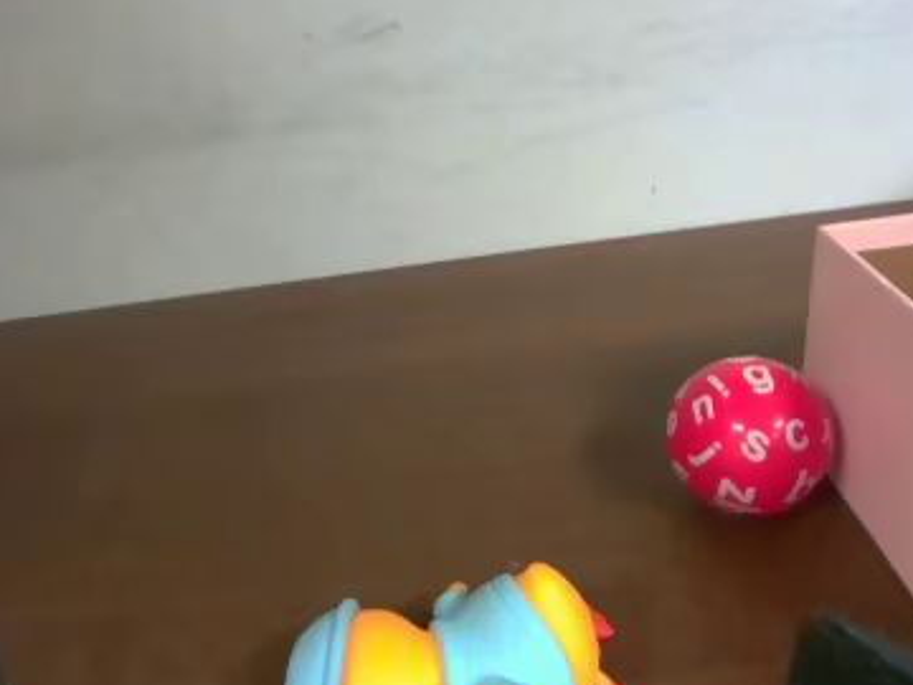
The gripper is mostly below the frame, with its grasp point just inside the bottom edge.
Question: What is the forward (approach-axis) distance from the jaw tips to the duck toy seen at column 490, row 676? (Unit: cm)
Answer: 11.2 centimeters

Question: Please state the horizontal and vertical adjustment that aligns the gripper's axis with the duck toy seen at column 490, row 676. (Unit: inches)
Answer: 1.0 inches to the right and 4.7 inches down

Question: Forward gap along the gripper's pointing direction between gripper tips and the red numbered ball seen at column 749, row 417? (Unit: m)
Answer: 0.208 meters

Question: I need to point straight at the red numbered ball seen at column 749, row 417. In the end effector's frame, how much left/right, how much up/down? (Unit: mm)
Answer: 133 millimeters to the right and 84 millimeters down

